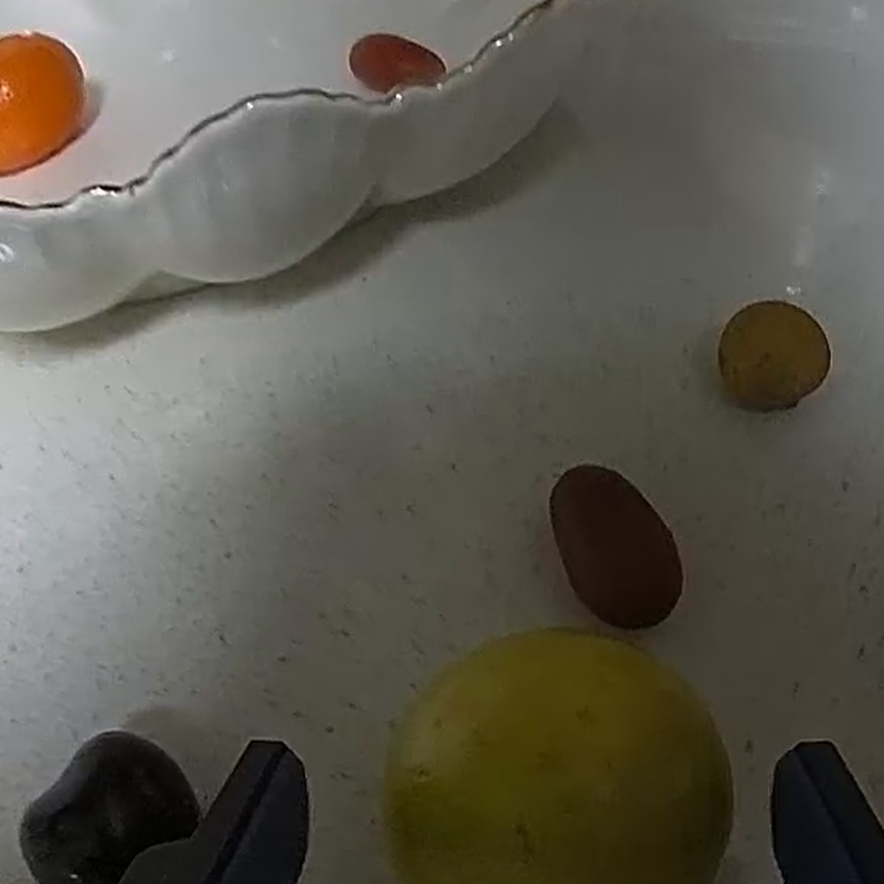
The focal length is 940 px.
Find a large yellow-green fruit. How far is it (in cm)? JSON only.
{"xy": [561, 791], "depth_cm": 10.5}
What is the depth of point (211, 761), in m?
0.15
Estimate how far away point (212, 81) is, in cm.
26.2
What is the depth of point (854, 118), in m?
0.26
